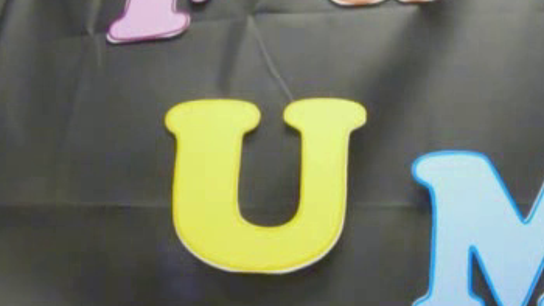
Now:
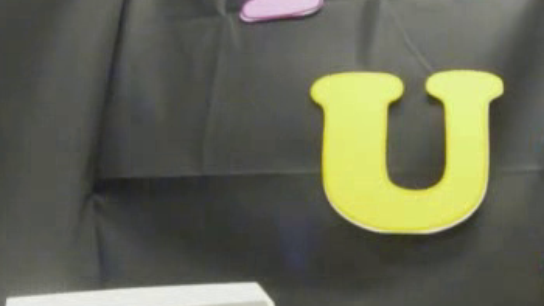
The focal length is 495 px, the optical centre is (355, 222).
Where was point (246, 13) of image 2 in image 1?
[112, 33]
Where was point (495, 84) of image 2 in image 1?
[357, 113]
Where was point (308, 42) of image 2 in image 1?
[170, 66]
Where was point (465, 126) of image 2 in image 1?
[323, 159]
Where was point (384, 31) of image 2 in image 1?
[248, 55]
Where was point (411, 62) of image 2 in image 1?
[271, 89]
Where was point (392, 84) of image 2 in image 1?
[248, 113]
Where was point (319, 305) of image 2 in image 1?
out of view
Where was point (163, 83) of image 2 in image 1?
[28, 105]
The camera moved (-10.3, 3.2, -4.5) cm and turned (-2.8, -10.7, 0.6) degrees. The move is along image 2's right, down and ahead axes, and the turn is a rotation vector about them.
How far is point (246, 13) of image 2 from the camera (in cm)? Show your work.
In image 1: (112, 33)
Lens distortion: too large to triangulate
Depth by eye ≈ 101.2 cm
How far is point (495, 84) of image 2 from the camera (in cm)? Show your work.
In image 1: (357, 113)
Lens distortion: too large to triangulate
Depth by eye ≈ 87.9 cm
